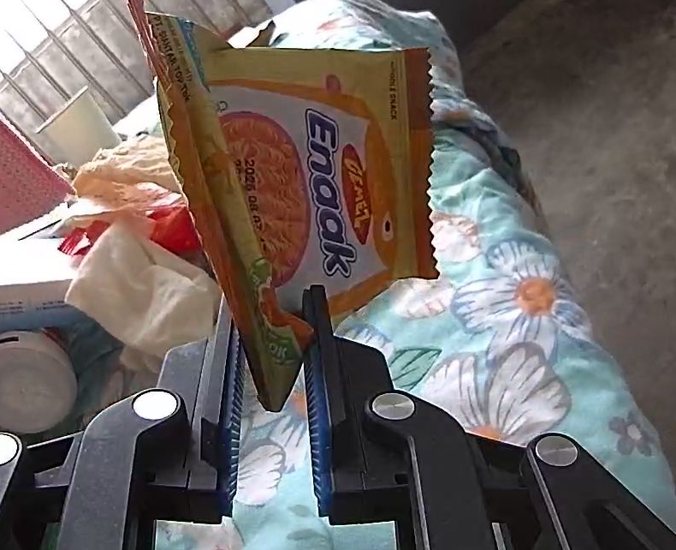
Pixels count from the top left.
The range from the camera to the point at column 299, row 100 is 12 cm.
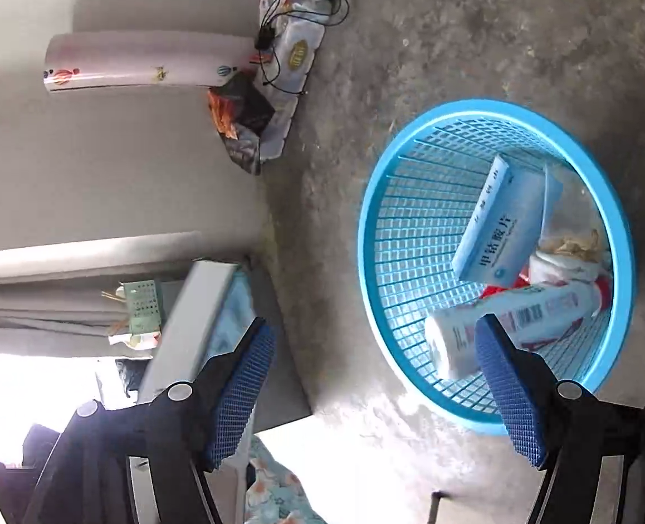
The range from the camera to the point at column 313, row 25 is 72 cm.
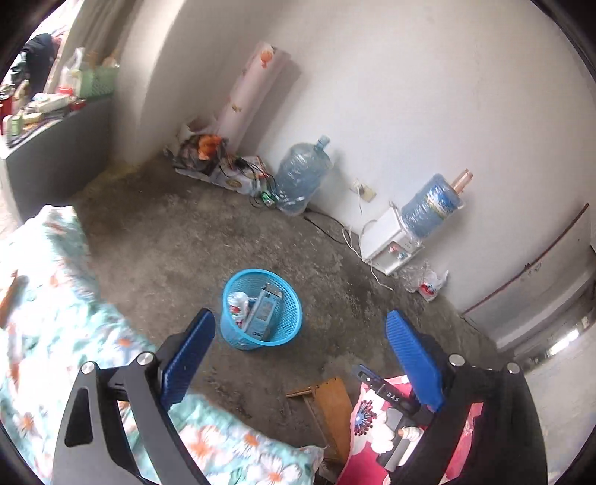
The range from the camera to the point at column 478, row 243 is 146 cm.
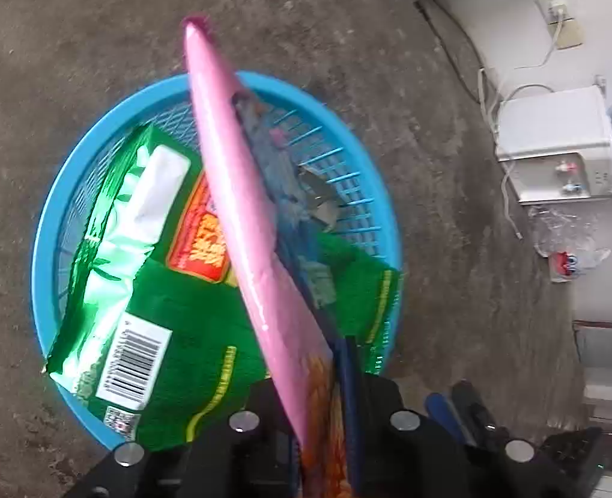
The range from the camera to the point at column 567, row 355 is 170 cm.
